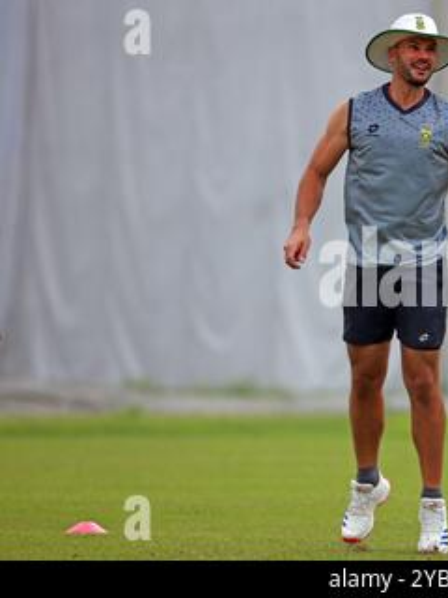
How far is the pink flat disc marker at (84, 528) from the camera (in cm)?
1620.3
